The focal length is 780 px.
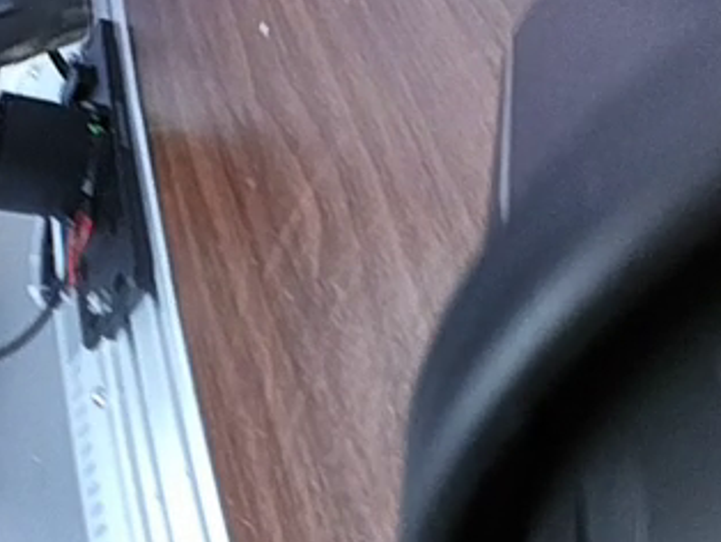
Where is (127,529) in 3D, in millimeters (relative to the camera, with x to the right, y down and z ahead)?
(-108, 119, 337)

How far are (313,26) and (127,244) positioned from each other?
0.144m

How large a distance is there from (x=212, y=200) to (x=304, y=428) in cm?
11.2

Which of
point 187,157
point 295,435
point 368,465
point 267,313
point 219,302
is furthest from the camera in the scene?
point 187,157

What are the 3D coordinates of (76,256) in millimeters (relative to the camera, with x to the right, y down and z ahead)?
(-151, -9, 398)

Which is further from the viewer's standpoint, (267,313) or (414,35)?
(267,313)

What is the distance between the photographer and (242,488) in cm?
27.2

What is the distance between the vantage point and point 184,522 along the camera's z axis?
299 mm

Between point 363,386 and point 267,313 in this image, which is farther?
point 267,313

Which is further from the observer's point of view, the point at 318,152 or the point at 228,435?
the point at 228,435

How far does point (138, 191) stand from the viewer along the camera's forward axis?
14.63 inches

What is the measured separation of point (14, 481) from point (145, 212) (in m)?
0.244

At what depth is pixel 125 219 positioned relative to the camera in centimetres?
35.8

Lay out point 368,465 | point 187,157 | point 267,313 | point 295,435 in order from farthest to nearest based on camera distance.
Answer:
point 187,157, point 267,313, point 295,435, point 368,465

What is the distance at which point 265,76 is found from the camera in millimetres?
296

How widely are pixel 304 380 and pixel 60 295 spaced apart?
24.0 cm

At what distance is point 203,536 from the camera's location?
0.941 feet

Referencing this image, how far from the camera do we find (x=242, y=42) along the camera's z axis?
315 millimetres

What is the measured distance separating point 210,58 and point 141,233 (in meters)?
0.088

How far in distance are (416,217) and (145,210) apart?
0.619 feet

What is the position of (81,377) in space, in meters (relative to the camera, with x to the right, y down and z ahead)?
(-0.150, 0.056, 0.397)

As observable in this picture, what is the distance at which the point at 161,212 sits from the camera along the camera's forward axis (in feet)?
1.154

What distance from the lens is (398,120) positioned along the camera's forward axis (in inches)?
9.18
